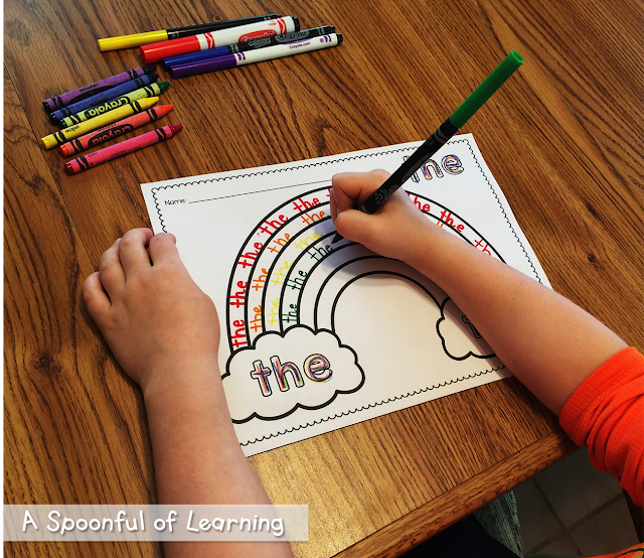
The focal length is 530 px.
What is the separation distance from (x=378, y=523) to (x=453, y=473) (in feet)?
0.29

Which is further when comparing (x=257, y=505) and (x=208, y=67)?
(x=208, y=67)

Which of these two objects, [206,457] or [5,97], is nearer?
[206,457]

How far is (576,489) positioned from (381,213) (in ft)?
3.05

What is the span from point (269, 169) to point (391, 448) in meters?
0.34

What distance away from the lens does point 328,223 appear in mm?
618

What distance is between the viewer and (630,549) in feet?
1.78

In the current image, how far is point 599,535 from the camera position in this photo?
1.14 m

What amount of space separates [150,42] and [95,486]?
1.68ft

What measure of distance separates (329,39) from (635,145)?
455mm

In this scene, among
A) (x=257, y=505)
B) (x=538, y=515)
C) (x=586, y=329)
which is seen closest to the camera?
(x=257, y=505)

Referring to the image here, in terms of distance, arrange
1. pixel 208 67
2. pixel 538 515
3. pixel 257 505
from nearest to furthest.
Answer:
1. pixel 257 505
2. pixel 208 67
3. pixel 538 515

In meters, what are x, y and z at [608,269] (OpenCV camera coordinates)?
(0.35, -0.01, 0.65)

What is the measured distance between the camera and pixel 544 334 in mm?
559

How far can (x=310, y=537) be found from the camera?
1.51 ft

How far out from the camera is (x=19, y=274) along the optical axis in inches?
20.6

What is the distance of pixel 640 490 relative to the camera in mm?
509

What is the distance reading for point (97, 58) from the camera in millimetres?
639

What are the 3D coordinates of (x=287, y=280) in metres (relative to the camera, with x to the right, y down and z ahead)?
(-0.04, 0.00, 0.57)

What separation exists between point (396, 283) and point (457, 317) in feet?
0.25

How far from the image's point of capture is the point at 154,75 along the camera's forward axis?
0.63m

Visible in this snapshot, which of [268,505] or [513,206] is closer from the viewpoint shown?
[268,505]

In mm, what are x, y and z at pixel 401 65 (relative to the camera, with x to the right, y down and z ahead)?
(111, -295, 735)
